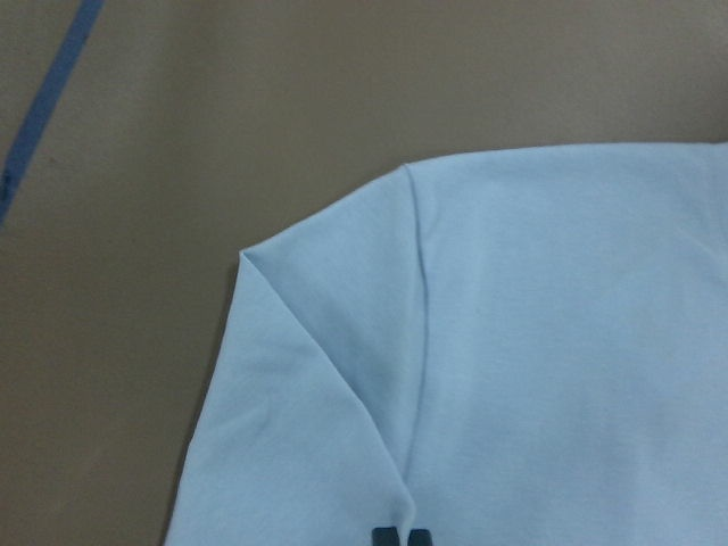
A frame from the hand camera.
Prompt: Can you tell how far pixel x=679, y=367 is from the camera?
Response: 22.4 centimetres

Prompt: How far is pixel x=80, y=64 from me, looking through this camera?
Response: 23.7 centimetres

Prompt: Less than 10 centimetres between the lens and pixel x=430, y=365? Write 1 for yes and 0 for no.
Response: 0

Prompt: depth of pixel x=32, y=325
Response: 20.6 centimetres

